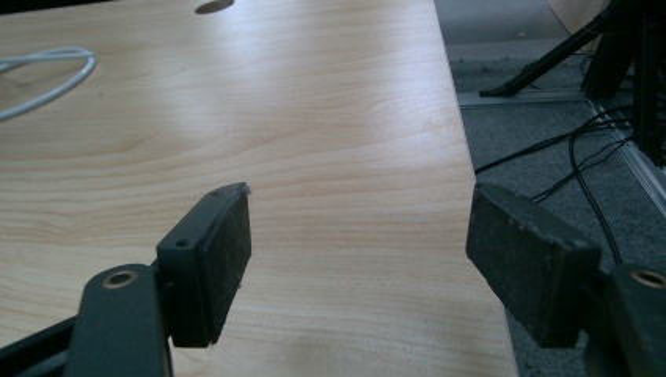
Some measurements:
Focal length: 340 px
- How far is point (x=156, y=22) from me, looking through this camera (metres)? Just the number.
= 0.396
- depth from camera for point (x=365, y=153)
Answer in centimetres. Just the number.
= 18.6
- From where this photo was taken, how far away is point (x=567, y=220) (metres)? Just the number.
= 0.877
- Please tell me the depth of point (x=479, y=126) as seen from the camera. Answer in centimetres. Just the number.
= 117.6
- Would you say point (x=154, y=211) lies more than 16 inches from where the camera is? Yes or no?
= no
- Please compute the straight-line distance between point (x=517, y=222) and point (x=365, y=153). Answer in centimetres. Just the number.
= 11.4
